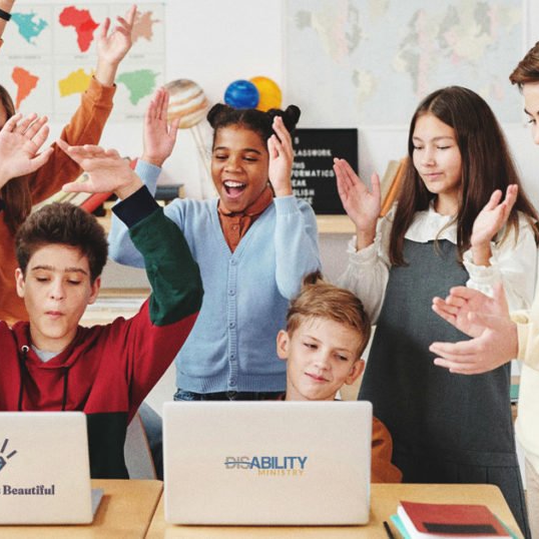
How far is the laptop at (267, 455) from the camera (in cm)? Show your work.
Endpoints: (164, 463), (371, 463)
True size ≈ 31.8 cm
Apparent size = 371 − 164 = 207 px
Focal length ≈ 980 px
Distance = focal length × true size ÷ apparent size = 980 × 31.8 ÷ 207 = 150.6 cm
